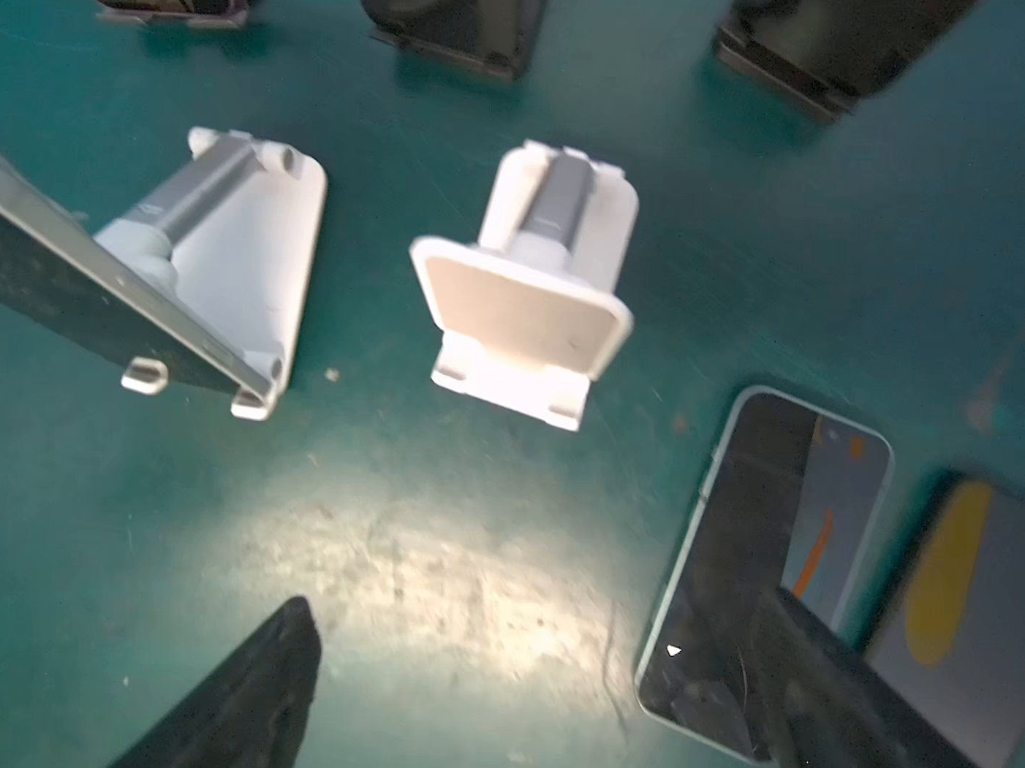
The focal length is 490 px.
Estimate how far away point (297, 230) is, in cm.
23.2
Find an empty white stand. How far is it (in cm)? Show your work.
Position in the image: (528, 294)
Edges: (421, 237), (630, 310)
Size in the image = sqrt((630 - 421)^2 + (310 - 237)^2) = 221 px
Actual size: about 6.2 cm
Distance = focal length * actual size / size in the image = 490 * 6.2 / 221 = 13.7 cm
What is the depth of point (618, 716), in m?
0.228
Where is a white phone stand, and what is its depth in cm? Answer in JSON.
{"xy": [246, 263], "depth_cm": 23.3}
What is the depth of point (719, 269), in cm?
23.0
